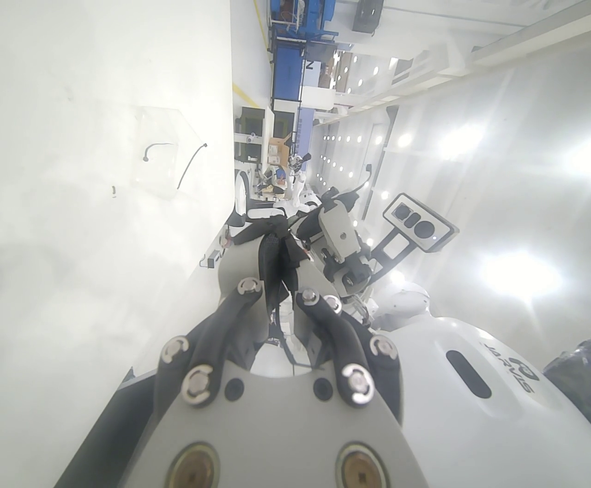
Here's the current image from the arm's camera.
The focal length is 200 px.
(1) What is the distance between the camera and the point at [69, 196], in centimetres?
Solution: 16.9cm
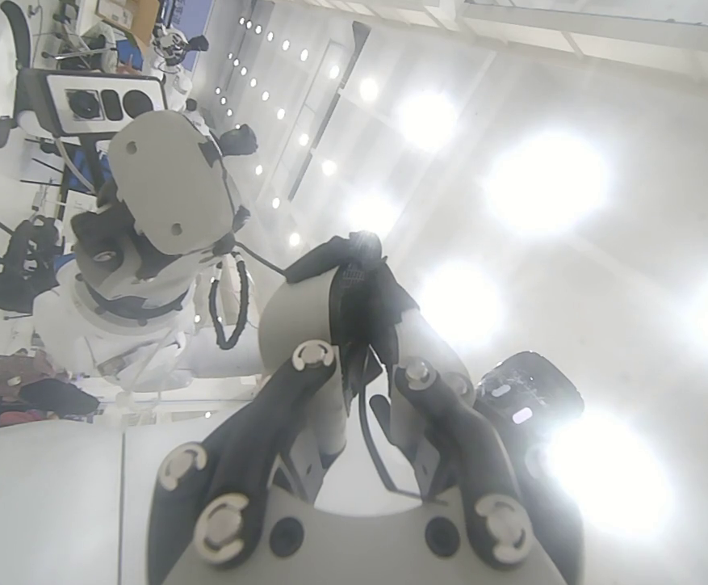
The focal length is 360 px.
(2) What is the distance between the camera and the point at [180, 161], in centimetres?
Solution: 14.7cm
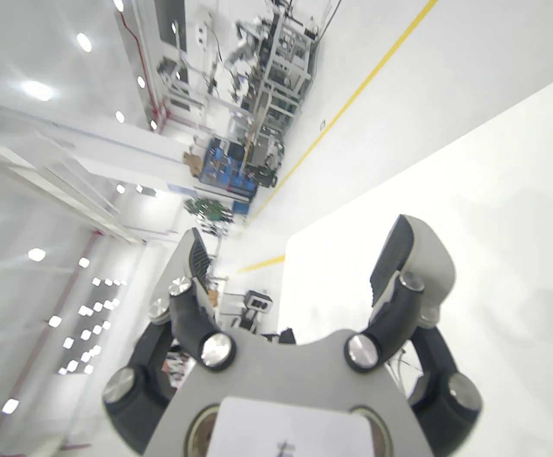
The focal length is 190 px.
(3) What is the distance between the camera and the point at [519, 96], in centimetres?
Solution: 81.9cm
